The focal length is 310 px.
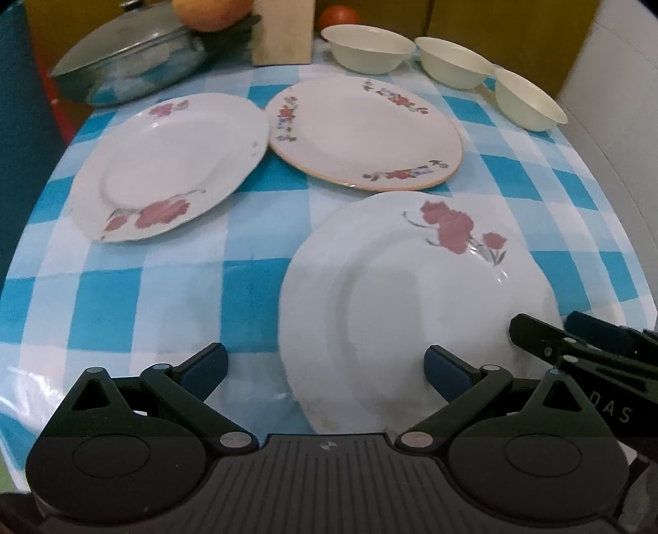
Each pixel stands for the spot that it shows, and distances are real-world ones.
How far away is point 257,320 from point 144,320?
6.9 centimetres

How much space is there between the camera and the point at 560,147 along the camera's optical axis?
0.30 m

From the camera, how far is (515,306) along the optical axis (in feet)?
0.55

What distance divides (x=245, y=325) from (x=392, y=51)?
0.38 meters

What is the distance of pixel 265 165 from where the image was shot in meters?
0.22

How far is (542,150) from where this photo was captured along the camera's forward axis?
0.924 ft

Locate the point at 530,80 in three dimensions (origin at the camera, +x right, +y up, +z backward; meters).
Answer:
(0.425, 0.422, -0.447)

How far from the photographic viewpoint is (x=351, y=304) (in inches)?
6.40

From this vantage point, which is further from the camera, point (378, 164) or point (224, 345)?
point (378, 164)

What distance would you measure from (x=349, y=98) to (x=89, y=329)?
11.46 inches

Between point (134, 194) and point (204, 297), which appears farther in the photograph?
point (134, 194)

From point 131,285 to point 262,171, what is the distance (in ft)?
0.40

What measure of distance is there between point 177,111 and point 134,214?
130mm

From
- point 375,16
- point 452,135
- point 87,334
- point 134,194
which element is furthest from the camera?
point 375,16

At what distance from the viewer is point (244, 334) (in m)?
0.16

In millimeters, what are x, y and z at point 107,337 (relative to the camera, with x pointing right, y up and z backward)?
(-133, -35, -147)

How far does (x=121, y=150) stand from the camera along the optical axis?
0.21m

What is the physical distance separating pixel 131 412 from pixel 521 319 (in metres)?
0.18

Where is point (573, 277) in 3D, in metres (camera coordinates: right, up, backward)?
(0.202, 0.001, -0.197)

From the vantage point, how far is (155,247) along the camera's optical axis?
7.00 inches

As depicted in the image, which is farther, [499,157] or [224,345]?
[499,157]

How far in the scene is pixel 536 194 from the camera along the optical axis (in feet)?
0.78

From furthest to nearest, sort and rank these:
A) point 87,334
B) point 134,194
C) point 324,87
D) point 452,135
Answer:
point 324,87
point 452,135
point 134,194
point 87,334
